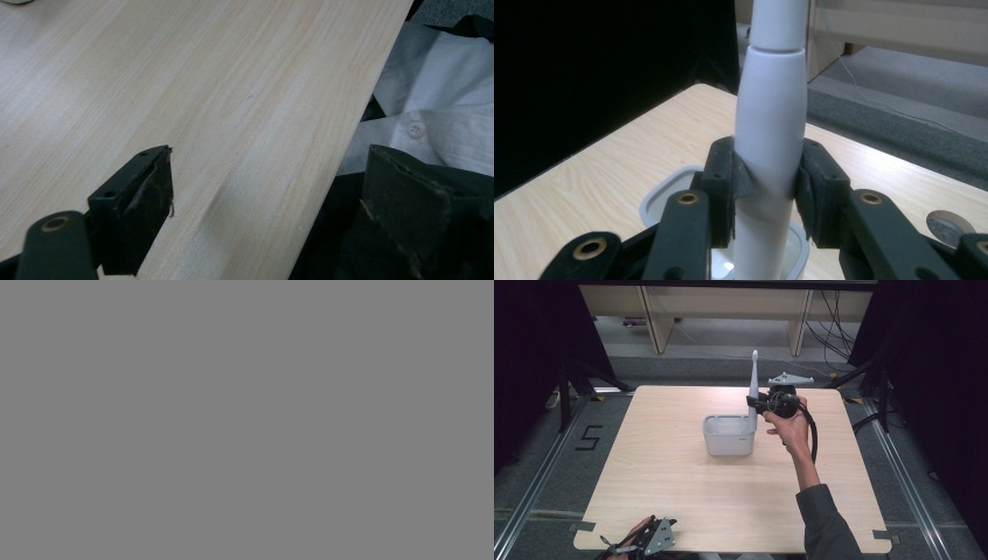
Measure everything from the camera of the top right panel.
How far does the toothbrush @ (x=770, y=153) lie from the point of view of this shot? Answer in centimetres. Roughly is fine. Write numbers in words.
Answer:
Eight centimetres.
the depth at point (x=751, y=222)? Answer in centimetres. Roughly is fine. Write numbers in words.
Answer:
Ten centimetres.
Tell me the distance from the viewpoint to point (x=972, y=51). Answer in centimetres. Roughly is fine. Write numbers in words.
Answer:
One hundred seventeen centimetres.
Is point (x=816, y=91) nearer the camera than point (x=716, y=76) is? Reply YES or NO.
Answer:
NO.
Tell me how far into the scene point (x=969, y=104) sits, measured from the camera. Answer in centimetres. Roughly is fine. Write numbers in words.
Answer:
One hundred forty-seven centimetres.
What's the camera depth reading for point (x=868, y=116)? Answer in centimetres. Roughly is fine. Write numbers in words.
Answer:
One hundred fifty centimetres.
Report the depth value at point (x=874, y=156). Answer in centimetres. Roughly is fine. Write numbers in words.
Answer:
Forty centimetres.
